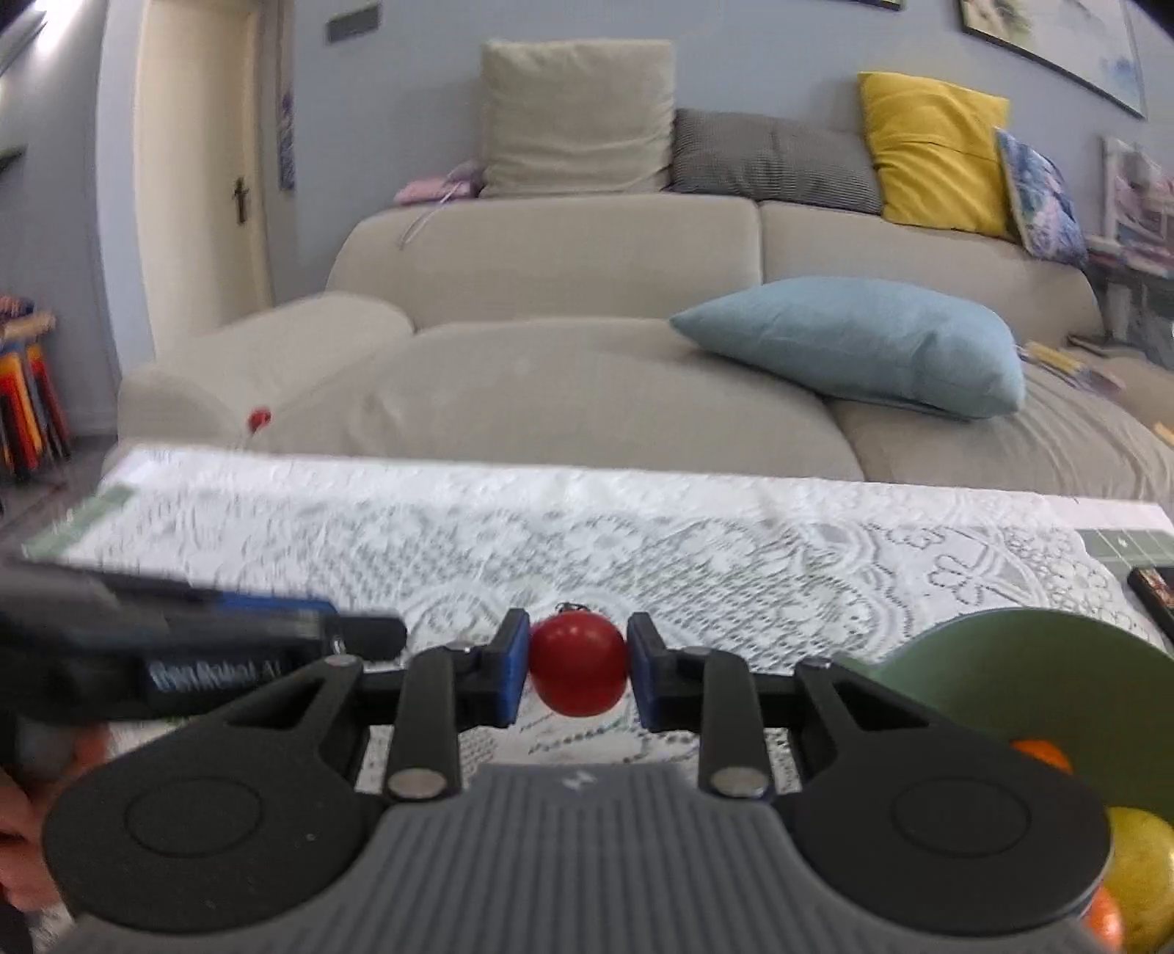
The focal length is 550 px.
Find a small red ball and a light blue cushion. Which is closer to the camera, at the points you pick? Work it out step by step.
Small red ball: at (577, 647), depth ≈ 12.6 cm
Light blue cushion: at (862, 339), depth ≈ 55.7 cm
Compare the depths: 12.6 < 55.7
Closer: small red ball
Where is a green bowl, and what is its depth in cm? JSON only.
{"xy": [1004, 693], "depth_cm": 15.4}
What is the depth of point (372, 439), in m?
0.554
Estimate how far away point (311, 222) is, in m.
1.305
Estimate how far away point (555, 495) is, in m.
0.419
